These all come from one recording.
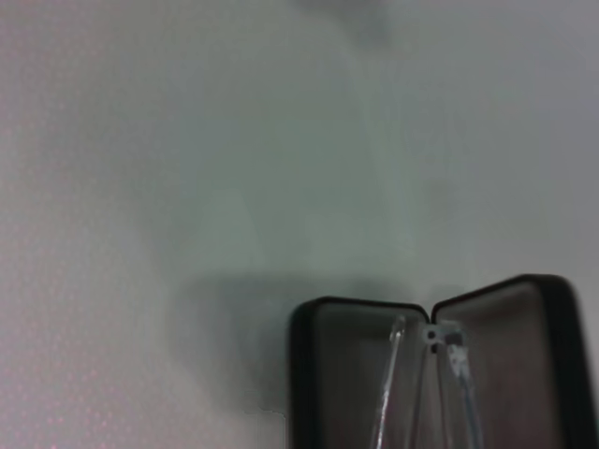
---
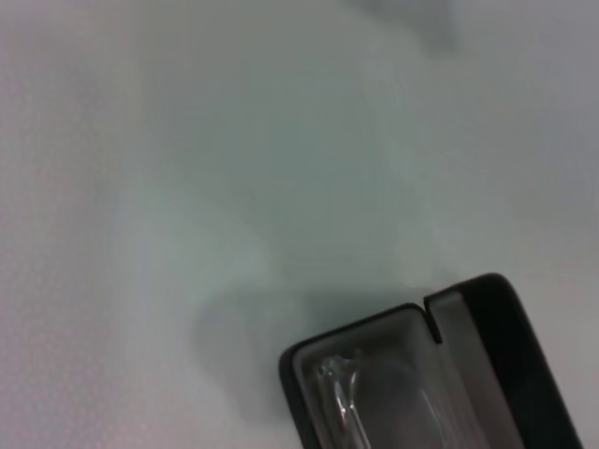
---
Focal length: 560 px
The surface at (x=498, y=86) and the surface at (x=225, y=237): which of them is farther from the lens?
surface at (x=498, y=86)
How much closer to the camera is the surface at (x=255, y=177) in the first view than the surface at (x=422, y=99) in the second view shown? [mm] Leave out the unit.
59
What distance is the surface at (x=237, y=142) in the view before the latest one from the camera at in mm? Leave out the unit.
258
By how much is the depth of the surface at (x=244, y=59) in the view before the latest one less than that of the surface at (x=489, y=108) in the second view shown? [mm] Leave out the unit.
63
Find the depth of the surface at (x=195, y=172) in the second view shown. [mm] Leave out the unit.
256
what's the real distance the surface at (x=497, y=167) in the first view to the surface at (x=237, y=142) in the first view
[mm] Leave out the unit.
156
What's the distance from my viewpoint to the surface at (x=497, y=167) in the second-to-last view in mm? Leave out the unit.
326
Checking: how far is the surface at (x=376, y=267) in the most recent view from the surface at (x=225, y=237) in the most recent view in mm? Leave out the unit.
75
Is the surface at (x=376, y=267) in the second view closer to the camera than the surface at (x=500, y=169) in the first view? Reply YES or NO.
YES
